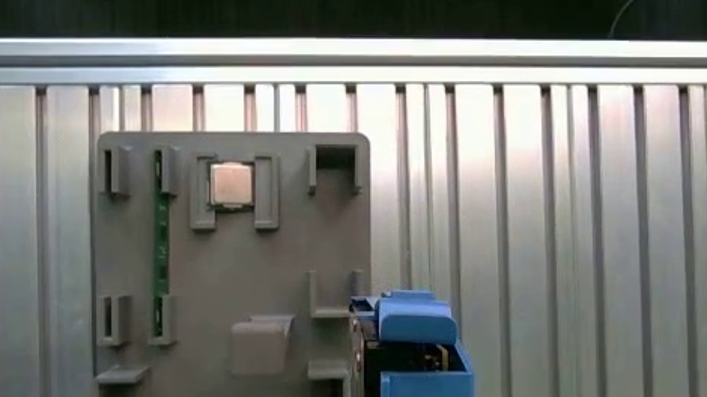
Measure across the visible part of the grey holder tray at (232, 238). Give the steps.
Physical size ≈ 20.5 cm
Opposite edges: (95, 275), (367, 275)
Apparent size = 367 - 95 = 272 px
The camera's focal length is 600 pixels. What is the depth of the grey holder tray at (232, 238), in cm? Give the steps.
Distance from the camera = focal length · physical size / apparent size = 600 · 20.5 / 272 = 45.2 cm
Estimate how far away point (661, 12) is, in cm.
134.0
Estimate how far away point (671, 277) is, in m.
0.487
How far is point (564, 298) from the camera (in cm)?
48.0
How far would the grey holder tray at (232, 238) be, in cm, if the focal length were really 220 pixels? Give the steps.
Distance from the camera = focal length · physical size / apparent size = 220 · 20.5 / 272 = 16.6 cm
